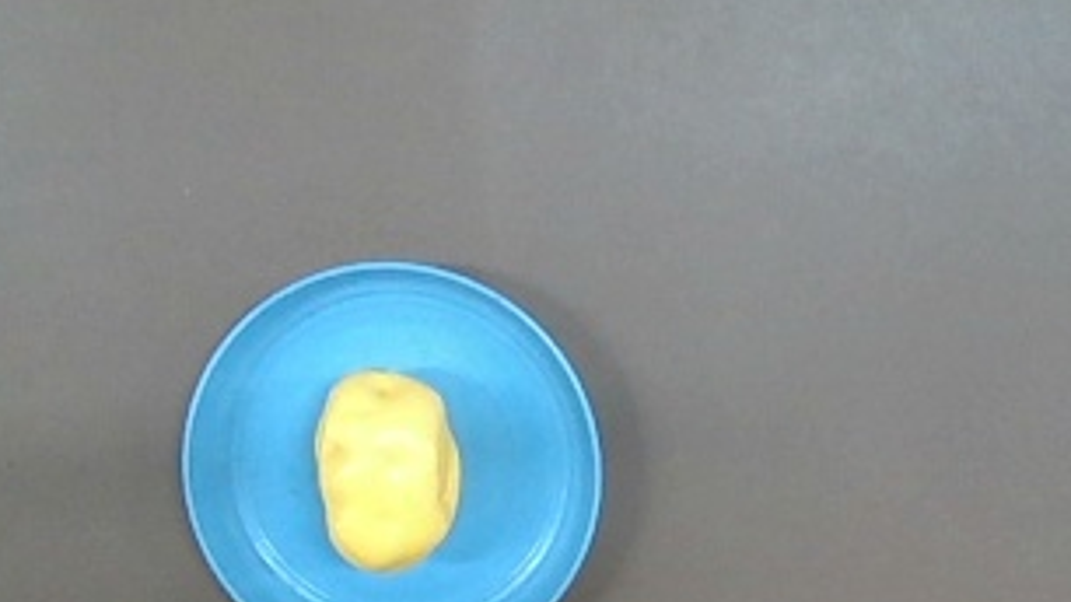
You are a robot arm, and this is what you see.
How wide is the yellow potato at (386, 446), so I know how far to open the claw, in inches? 2.4 inches
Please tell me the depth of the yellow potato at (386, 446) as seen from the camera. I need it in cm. 60.2 centimetres
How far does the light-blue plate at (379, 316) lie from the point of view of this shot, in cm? 63.8 centimetres
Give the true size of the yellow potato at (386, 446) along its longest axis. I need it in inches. 3.6 inches
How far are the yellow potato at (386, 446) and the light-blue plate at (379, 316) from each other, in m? 0.071 metres
